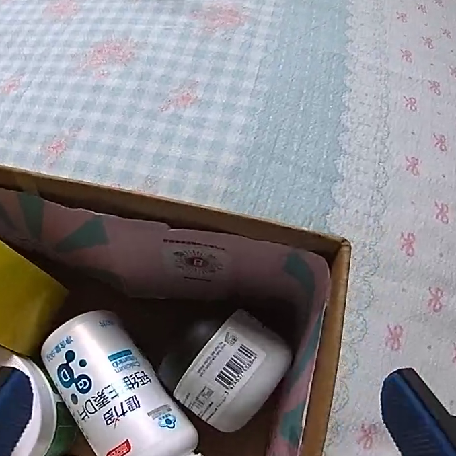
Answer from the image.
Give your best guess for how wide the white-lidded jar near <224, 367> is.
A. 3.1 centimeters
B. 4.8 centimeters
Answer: B.
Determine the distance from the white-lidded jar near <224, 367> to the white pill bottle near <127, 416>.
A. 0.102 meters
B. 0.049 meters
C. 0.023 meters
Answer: B.
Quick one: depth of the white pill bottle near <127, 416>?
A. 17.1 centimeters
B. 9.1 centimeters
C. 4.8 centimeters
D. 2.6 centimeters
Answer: A.
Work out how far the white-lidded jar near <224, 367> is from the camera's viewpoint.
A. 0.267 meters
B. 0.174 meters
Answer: B.
